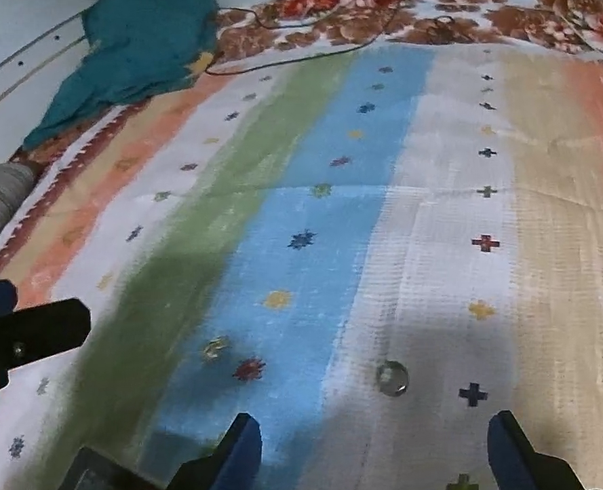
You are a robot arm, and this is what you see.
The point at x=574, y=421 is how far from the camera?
Depth: 17.1cm.
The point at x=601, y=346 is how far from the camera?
Depth: 19.7cm.
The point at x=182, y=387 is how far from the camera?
Depth: 26.1cm.
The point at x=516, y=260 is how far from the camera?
Depth: 25.7cm.
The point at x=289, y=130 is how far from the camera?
Depth: 48.2cm.
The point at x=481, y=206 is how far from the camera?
Depth: 30.3cm.
